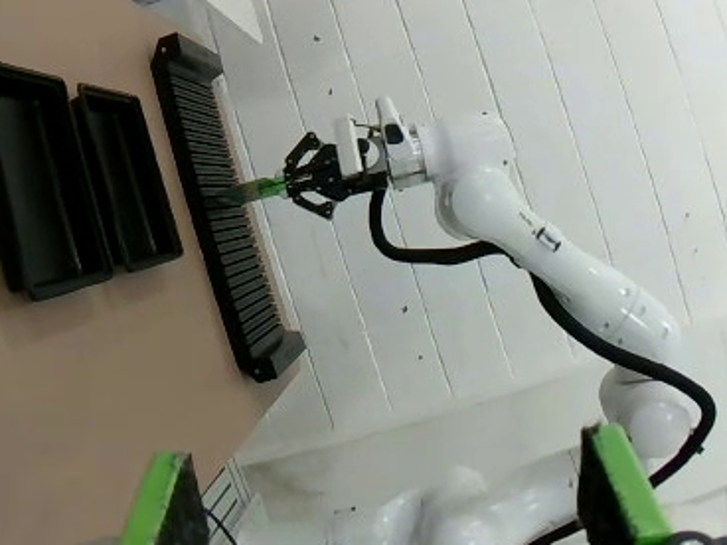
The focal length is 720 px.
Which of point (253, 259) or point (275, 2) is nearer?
point (253, 259)

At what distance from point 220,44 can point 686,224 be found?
1.512m

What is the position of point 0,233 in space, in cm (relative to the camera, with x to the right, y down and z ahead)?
(-27.5, -2.6, 49.4)

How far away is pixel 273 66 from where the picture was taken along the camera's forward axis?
207.6 cm

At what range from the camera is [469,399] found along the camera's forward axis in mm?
2087

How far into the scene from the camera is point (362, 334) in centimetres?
212.1

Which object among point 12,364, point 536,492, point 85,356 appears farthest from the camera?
point 536,492

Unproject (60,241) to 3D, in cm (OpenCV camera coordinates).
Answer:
(-26.3, -2.4, 58.2)

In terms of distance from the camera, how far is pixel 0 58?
1.783ft

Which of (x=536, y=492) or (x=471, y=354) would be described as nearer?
(x=536, y=492)

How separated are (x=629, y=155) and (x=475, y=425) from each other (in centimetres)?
91.6

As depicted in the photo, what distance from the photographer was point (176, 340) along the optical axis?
76.4cm

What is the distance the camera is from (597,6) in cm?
193.0

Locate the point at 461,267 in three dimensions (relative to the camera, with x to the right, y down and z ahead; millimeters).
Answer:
(282, -13, 2053)

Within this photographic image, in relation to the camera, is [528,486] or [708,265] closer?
[528,486]

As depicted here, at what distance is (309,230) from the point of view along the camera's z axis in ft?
6.934

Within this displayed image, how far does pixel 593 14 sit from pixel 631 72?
204mm

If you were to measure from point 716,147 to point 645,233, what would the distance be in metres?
0.349

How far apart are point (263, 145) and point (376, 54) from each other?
43.2 centimetres

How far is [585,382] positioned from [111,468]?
168.4cm

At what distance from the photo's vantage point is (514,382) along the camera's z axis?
206.4cm

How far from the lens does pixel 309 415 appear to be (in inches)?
86.06

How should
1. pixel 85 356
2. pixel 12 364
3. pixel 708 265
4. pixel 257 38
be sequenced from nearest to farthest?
pixel 12 364, pixel 85 356, pixel 257 38, pixel 708 265
